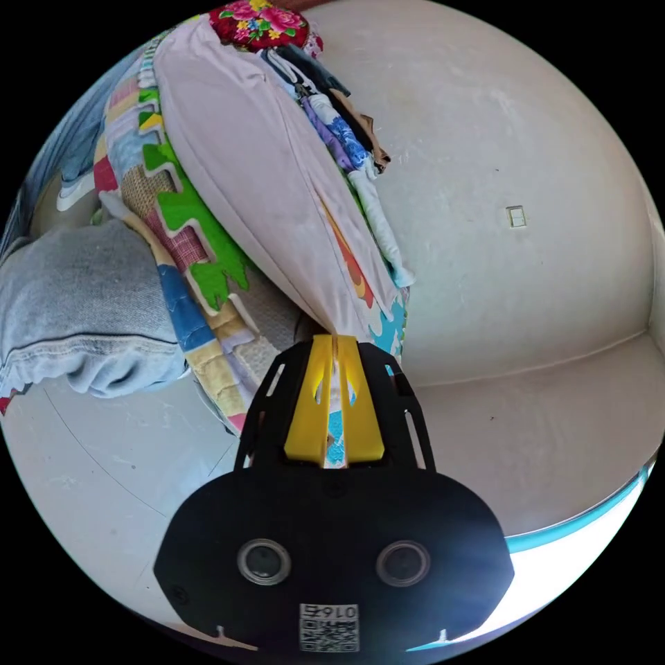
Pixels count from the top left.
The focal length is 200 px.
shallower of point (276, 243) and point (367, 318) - point (276, 243)
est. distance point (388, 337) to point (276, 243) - 41.6 cm
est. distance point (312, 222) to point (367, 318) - 23.6 cm
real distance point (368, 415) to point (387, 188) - 123.8 cm
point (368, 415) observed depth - 7.2 cm
